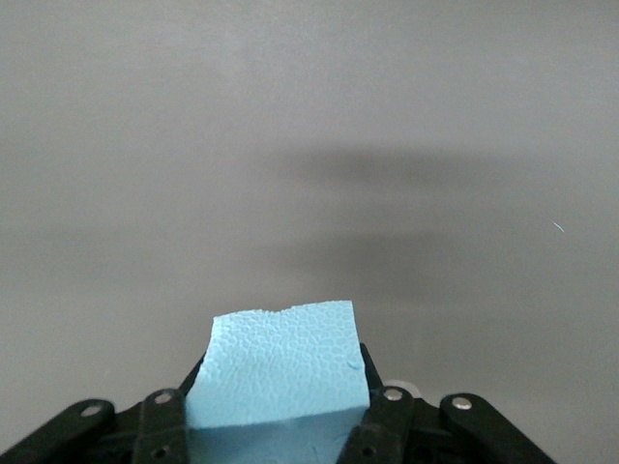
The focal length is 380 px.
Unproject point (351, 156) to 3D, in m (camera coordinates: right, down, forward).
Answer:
(0.037, -0.075, 0.351)

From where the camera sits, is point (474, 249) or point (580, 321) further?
point (580, 321)

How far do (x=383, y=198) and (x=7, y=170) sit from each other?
36.2 centimetres

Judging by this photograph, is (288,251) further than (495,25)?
Yes

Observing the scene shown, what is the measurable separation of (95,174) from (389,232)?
0.959 ft

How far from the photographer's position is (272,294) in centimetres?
40.9

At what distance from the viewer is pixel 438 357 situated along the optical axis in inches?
17.47

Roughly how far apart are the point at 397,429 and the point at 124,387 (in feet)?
1.534

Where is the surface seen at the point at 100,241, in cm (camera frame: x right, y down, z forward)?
(-21.9, 0.5, 38.4)

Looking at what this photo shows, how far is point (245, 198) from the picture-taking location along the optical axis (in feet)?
1.203

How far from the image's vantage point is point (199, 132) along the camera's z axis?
342 millimetres

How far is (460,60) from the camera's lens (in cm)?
31.9

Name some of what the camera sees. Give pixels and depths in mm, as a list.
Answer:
- block (281,367): 121 mm

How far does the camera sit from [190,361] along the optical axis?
1.458 feet

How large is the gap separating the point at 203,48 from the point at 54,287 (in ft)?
0.984

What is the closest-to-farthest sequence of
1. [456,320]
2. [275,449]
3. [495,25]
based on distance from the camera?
[275,449], [495,25], [456,320]

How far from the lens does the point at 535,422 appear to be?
1.594 feet

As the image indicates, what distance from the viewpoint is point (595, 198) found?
0.368 metres
